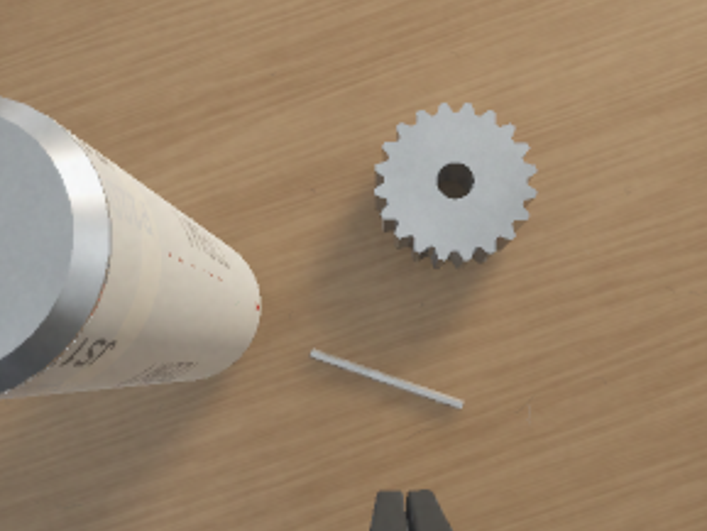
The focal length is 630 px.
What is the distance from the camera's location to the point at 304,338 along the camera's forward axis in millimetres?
231

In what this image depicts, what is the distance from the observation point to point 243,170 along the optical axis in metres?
0.242

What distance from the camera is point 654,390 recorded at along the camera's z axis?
0.221 m

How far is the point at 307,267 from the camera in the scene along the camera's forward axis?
0.235 meters

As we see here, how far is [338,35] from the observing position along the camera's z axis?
0.248 metres

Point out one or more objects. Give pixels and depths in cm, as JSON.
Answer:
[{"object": "can", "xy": [13, 263], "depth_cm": 10.1}, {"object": "gear", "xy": [463, 165], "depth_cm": 21.6}]

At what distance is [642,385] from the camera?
22.2 cm

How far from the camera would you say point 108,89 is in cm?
25.0
